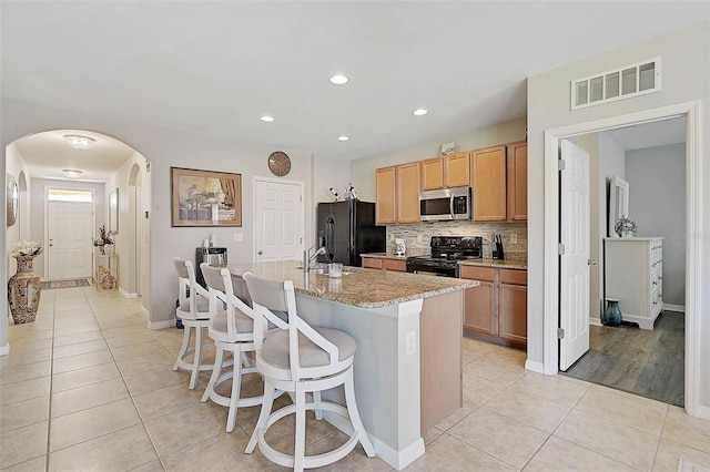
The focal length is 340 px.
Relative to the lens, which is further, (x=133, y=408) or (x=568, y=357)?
(x=568, y=357)

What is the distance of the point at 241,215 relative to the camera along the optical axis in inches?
196

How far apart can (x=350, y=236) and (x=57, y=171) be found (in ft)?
22.4

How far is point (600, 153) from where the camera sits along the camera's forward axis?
4.47m

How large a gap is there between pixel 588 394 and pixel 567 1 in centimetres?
262

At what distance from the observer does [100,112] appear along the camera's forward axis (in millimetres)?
3695

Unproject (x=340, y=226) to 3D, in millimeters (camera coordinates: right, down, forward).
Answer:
(-239, -151, 5445)

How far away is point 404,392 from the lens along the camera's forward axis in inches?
69.1

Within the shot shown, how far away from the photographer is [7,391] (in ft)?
8.43

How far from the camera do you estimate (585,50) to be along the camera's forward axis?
97.5 inches

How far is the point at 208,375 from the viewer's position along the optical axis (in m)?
2.91

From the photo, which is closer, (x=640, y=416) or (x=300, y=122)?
(x=640, y=416)

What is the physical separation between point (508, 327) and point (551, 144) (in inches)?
71.8

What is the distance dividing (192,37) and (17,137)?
2.56 m

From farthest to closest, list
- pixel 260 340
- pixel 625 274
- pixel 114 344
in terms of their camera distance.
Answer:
pixel 625 274
pixel 114 344
pixel 260 340

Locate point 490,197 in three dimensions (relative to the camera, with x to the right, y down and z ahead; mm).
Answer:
(1598, -450, 4008)

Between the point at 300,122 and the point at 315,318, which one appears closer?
the point at 315,318

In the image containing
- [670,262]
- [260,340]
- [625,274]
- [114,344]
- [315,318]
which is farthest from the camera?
[670,262]

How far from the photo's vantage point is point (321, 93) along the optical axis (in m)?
3.23

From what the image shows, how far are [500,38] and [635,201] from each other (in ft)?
16.2

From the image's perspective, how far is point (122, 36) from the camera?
7.39ft

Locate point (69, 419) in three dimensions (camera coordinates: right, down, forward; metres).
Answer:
(-1.85, 1.19, 2.21)

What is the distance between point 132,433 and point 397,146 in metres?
4.64
